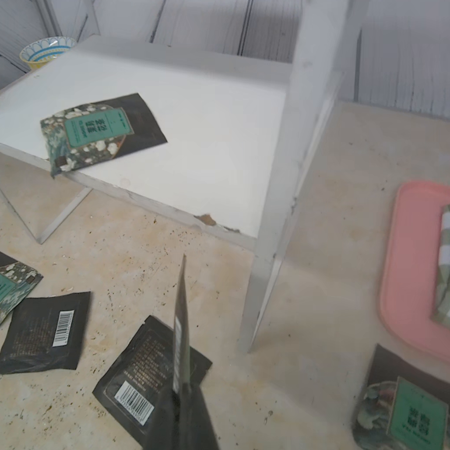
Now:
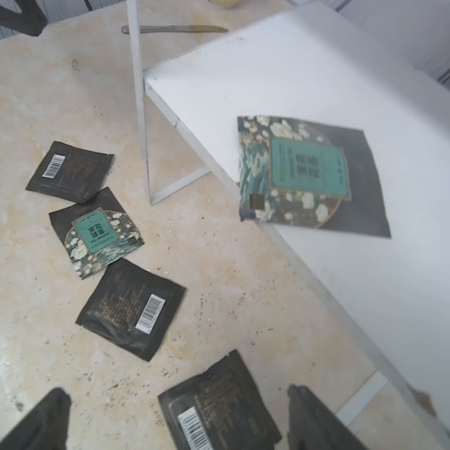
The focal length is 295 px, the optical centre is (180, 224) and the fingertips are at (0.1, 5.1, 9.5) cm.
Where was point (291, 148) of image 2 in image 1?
[81, 120]
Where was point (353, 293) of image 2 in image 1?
[144, 182]
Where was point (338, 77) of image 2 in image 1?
[114, 70]
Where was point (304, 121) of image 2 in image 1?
[91, 103]
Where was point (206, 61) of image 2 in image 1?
[12, 99]
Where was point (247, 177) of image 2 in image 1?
[51, 151]
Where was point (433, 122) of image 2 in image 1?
[184, 69]
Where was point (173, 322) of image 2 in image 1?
[88, 325]
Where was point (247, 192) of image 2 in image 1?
[53, 159]
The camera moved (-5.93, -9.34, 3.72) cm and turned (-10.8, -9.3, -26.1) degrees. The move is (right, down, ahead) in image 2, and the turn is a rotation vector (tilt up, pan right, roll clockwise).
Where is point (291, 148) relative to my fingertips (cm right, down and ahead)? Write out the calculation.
Same point in image 1: (81, 120)
Lens distortion: small
Corrected for the turn = (81, 120) rotated by (10.8, 9.3, 26.1) degrees = (195, 32)
Shift in y = 32 - 148 = -116 px
Pixels from centre = 32 - 224 = -192 px
Depth = (focal length * move down - pixels from centre * move ahead) / shift = (295 * (-9.34) - (-192) * 3.72) / (-116) = (-2755.3 - (-714.24)) / (-116) = -2041.06 / (-116) = 17.6 cm
Right of the camera: about 6.7 cm
Down from the camera: about -4.3 cm
From the fingertips = (right, down, depth) - fingertips = (6.7, -4.3, 17.6) - (0.1, 5.1, 9.5) = (6.6, -9.4, 8.1) cm
Is that point where the fingertips would close? no
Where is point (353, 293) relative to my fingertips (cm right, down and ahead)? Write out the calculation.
Same point in image 1: (144, 182)
Lens distortion: small
Corrected for the turn = (144, 182) rotated by (10.8, 9.3, 26.1) degrees = (226, 124)
Shift in y = 124 - 293 = -169 px
Pixels from centre = 124 - 224 = -100 px
Depth = (focal length * move down - pixels from centre * move ahead) / shift = (295 * (-9.34) - (-100) * 3.72) / (-169) = (-2755.3 - (-372)) / (-169) = -2383.3 / (-169) = 14.1 cm
Right of the camera: about 8.2 cm
Down from the camera: about 3.0 cm
From the fingertips = (right, down, depth) - fingertips = (8.2, 3.0, 14.1) - (0.1, 5.1, 9.5) = (8.1, -2.1, 4.6) cm
Is that point where the fingertips would close? no
